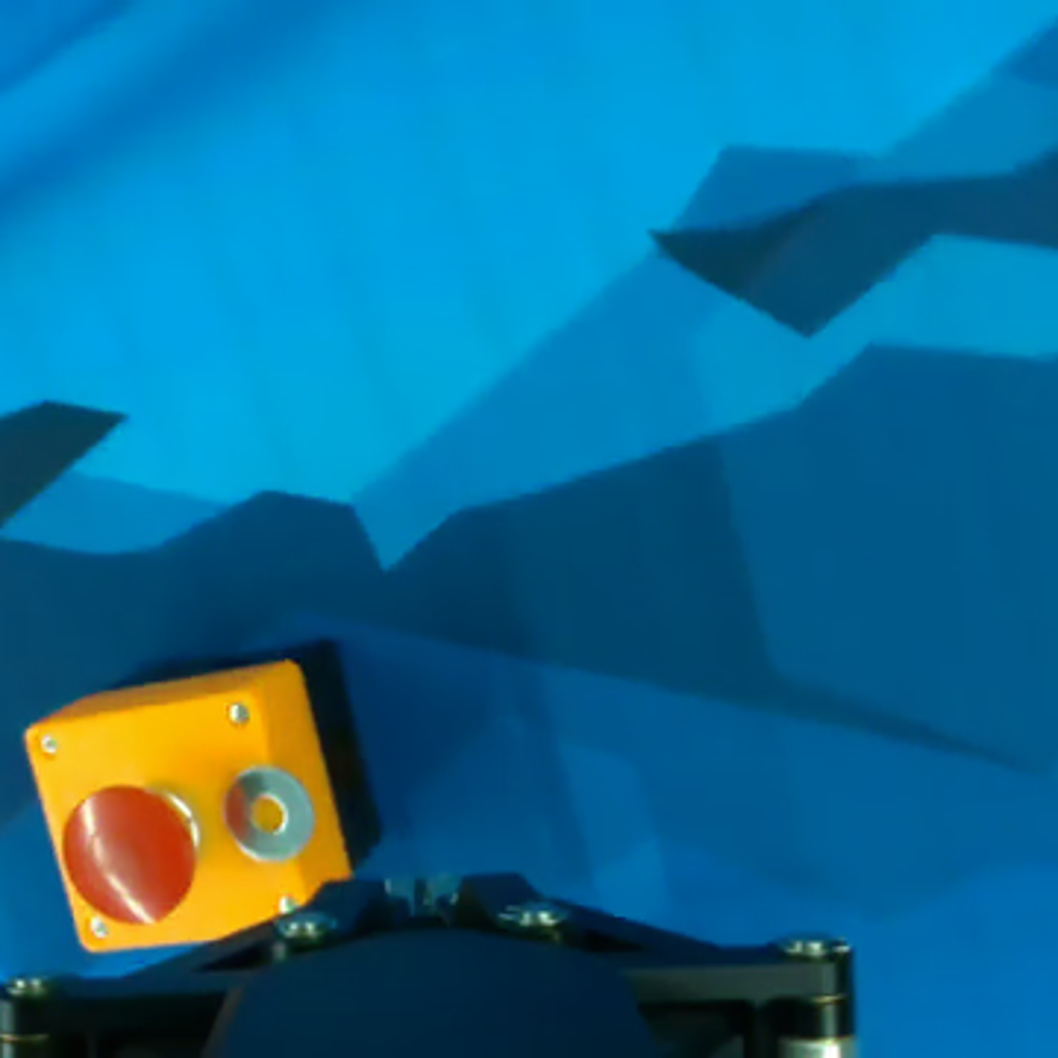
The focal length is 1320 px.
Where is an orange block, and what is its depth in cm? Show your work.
Position in the image: (180, 768)
Edges: (55, 843), (328, 771)
Size in the image = √((328 - 55)² + (843 - 771)²) = 282 px
Actual size ≈ 8.1 cm
Distance from the camera = focal length × actual size / size in the image = 1320 × 8.1 / 282 = 37.9 cm
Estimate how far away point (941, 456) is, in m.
0.370
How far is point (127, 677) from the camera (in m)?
0.463
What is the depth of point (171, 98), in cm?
41.6
